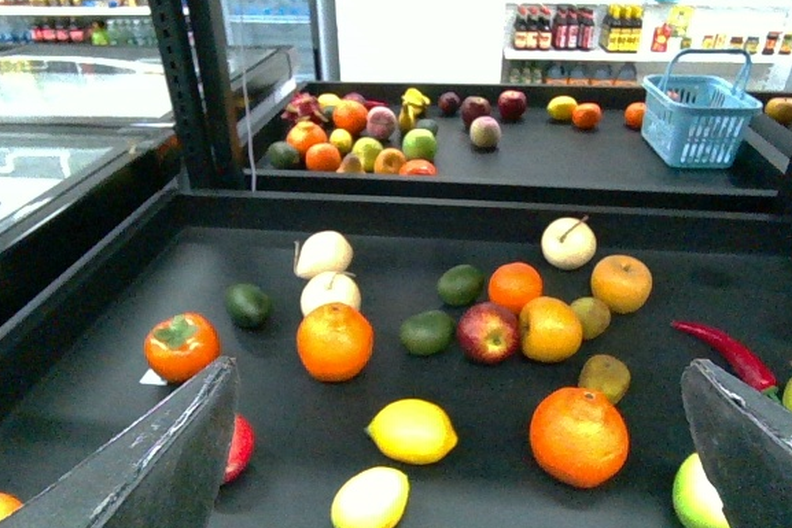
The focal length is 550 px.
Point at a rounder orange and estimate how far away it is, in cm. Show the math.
Position in the image: (577, 436)
Opposite edges: (544, 471), (611, 404)
Size in pixels = √((611 − 544)² + (471 − 404)²) = 95 px
Actual size ≈ 9.7 cm
Depth = focal length × actual size ÷ size in pixels = 550 × 9.7 ÷ 95 = 56.2 cm
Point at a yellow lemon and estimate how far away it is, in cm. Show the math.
Position in the image: (412, 431)
Opposite edges: (391, 402), (435, 463)
Size in pixels = √((435 − 391)² + (463 − 402)²) = 75 px
Actual size ≈ 8.0 cm
Depth = focal length × actual size ÷ size in pixels = 550 × 8.0 ÷ 75 = 58.7 cm
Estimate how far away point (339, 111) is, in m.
1.47
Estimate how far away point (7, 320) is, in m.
0.73
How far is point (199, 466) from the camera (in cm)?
8.5
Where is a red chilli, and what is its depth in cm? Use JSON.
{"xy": [726, 354], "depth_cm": 71.0}
